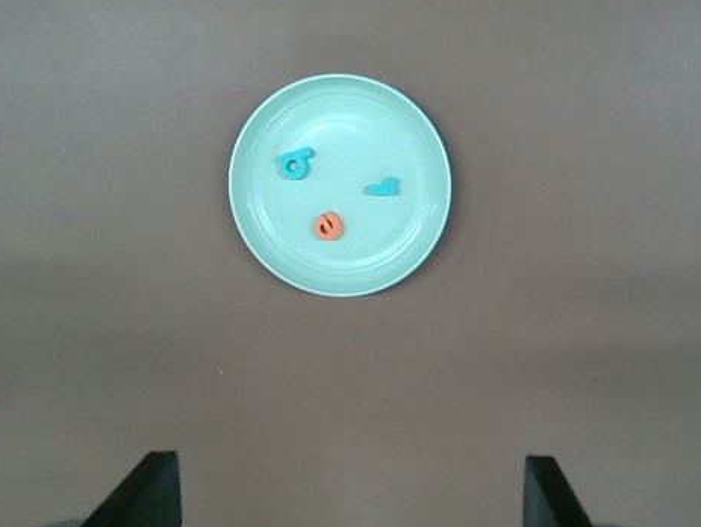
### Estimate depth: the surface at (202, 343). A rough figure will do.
598 mm

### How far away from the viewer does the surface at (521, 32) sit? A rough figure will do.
501 mm

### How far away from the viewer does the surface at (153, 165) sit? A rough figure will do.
565 mm

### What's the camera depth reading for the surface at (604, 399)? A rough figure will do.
560 mm

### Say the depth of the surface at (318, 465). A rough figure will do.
611 mm

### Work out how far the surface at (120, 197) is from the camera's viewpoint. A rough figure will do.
576 mm

